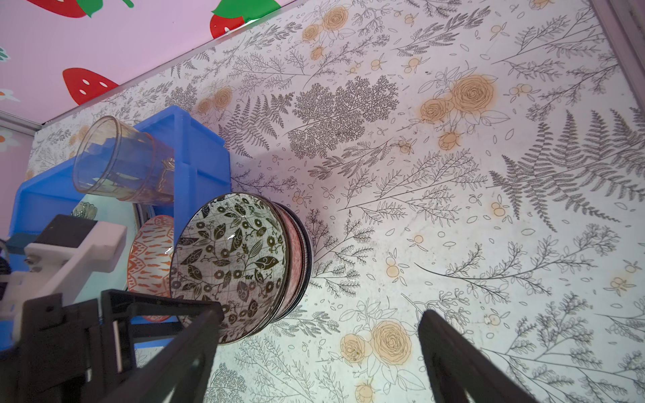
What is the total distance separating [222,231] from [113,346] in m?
0.120

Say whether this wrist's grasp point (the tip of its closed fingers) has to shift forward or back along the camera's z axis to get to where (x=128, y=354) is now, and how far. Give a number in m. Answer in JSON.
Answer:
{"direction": "forward", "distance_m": 0.044}

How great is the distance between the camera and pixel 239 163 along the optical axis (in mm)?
350

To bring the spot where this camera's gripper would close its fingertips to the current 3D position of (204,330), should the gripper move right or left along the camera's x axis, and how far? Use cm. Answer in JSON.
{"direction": "left", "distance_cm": 4.2}

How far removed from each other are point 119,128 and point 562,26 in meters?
0.475

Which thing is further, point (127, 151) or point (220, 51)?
point (220, 51)

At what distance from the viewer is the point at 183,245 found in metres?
0.218

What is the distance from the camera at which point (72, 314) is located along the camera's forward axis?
13.1 cm

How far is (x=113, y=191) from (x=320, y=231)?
23.3 cm

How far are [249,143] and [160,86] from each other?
27.3 cm

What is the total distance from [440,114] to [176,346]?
296 millimetres

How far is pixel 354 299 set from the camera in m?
0.253

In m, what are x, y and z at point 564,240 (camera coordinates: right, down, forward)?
(0.220, 0.037, 0.202)

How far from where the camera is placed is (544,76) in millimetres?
233

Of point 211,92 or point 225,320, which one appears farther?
point 211,92

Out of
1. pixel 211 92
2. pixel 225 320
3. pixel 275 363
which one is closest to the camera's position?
pixel 225 320

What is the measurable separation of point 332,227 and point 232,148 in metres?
0.203

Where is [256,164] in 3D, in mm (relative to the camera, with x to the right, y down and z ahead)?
(-92, -45, 338)

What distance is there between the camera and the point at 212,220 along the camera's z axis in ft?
0.750

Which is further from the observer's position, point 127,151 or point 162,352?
point 127,151

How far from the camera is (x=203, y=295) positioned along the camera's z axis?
21.8 cm

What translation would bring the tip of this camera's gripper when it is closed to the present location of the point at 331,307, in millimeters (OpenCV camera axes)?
(15, 69, 166)

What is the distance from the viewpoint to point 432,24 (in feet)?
0.936

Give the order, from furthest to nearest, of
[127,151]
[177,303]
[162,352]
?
1. [127,151]
2. [177,303]
3. [162,352]

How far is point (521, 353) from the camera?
198mm

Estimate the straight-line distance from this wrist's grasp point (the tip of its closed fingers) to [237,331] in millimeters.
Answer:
129

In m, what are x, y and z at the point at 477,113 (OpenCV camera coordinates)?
(0.173, -0.085, 0.248)
